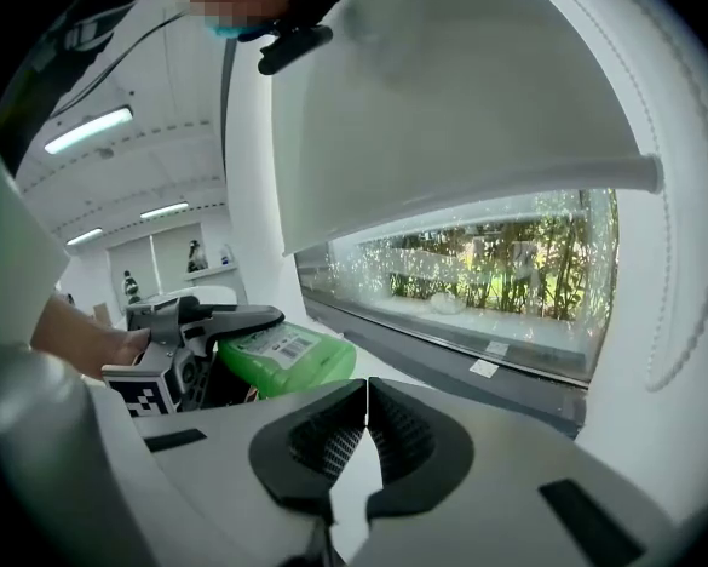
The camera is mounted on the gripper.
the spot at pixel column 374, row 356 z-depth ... 56.6 centimetres
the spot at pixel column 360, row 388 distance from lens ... 9.2 centimetres
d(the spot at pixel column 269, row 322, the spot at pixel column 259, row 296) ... 61.2 centimetres
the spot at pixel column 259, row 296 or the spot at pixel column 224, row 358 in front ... the spot at pixel column 224, row 358
